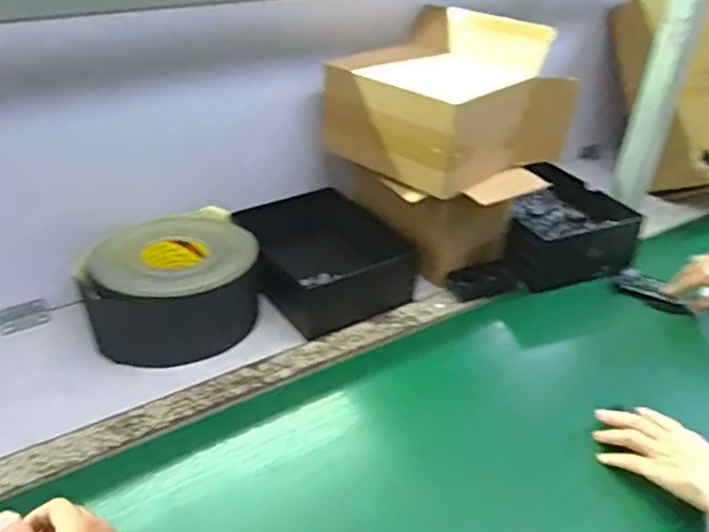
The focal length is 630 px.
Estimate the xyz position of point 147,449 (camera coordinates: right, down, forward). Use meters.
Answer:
(-0.216, 0.191, 0.654)

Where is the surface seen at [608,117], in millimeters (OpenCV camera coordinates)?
(528, -309, 1327)

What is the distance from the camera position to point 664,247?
1.07 meters

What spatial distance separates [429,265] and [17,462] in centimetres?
55.5

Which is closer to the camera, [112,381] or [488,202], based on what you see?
[112,381]

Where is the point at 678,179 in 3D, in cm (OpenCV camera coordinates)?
(59.0, -15.8, 116.0)

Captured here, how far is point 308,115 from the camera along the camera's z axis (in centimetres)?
91.1

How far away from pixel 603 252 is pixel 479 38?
1.192ft

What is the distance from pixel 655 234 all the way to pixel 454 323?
0.47 metres

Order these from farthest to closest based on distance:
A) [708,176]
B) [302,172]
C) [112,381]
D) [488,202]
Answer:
[708,176], [302,172], [488,202], [112,381]

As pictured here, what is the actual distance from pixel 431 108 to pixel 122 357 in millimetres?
470

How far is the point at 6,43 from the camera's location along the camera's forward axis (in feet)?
2.09

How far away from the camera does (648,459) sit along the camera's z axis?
2.121 ft

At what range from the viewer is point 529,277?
3.087 feet

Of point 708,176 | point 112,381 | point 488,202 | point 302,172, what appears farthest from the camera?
point 708,176

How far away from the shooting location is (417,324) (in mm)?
855

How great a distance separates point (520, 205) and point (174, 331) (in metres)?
0.63

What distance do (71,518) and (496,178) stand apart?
0.64 metres

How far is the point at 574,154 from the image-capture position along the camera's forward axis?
1390 millimetres

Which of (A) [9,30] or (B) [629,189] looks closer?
(A) [9,30]

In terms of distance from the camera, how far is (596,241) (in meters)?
0.94

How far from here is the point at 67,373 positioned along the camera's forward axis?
701 millimetres
